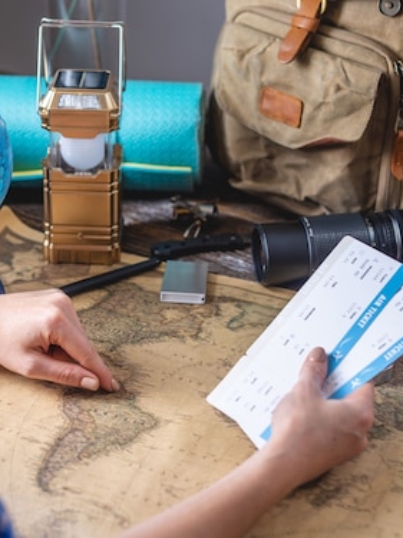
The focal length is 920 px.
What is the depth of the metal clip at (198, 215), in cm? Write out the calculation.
Edge pixels: (172, 213), (218, 213)
Actual size ≈ 6.2 cm
Size in pixels = 218 - 172 = 46 px
Distance = focal length × actual size / size in pixels = 920 × 6.2 / 46 = 124.0 cm
